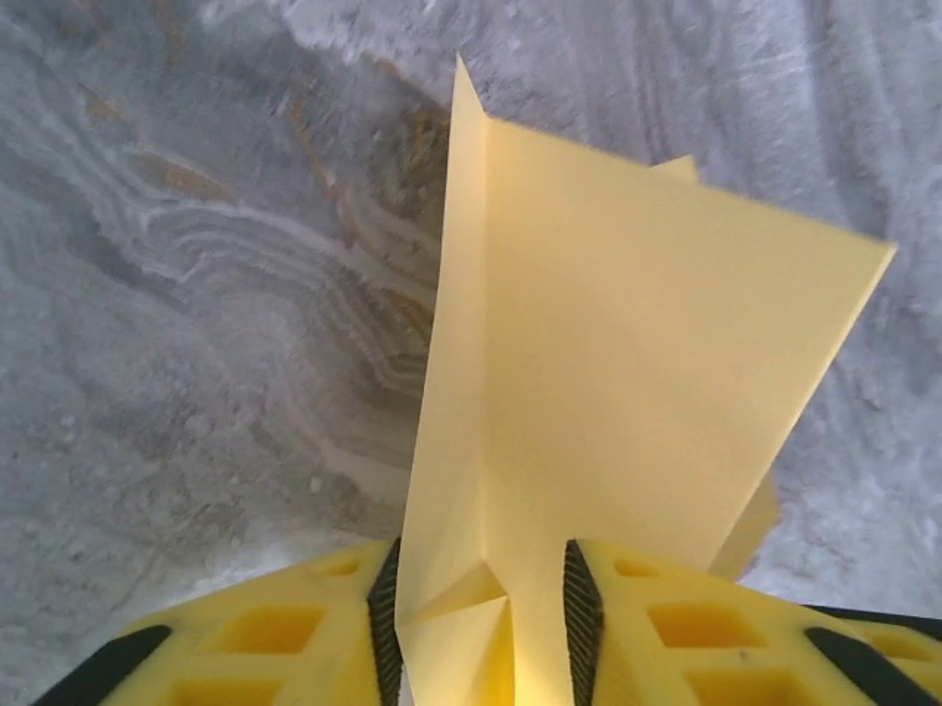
Prompt: In the wrist view, how should the gripper be shifted to sit in line with the yellow paper at <588, 369>? [mm] Digits only. Positive means right and down.
Response: [+23, -12]

Prompt: How far away along the pointing direction is the yellow paper at <588, 369> from the gripper fingertips? [mm] Digits only.
Response: 47

